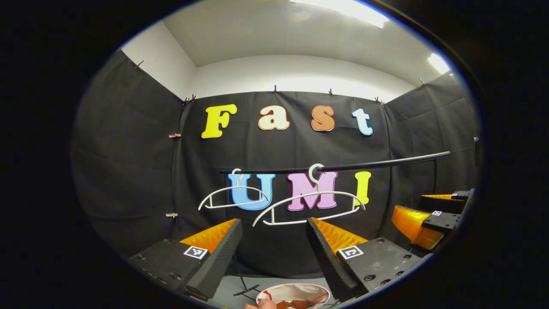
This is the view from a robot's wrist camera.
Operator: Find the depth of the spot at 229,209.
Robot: 33.6 inches
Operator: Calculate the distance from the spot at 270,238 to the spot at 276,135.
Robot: 33.1 inches
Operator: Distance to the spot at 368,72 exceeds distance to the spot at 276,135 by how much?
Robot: 13.7 inches
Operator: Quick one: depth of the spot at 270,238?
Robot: 32.4 inches
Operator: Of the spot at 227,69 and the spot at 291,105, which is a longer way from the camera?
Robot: the spot at 227,69
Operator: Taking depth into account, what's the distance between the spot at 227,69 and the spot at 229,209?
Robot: 70.7 inches
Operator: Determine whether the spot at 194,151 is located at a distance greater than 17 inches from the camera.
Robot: yes
